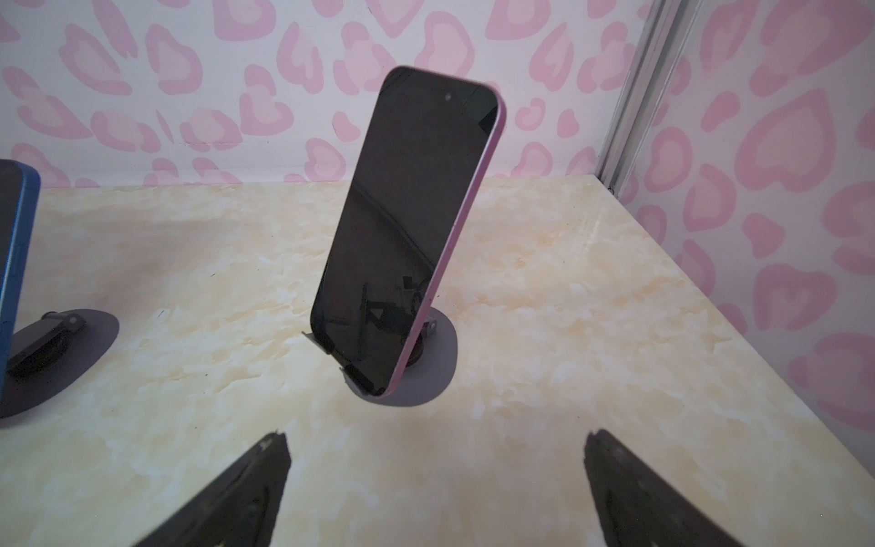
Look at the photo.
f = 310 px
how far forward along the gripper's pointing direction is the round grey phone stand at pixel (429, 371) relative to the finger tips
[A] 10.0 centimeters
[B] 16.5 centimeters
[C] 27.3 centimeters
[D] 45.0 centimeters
[A] 10.0 centimeters

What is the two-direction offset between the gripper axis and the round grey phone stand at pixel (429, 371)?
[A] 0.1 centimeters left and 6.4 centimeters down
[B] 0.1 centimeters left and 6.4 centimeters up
[A] 0.1 centimeters left and 6.4 centimeters down

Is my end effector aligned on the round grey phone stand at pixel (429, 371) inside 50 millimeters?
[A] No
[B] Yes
[A] No

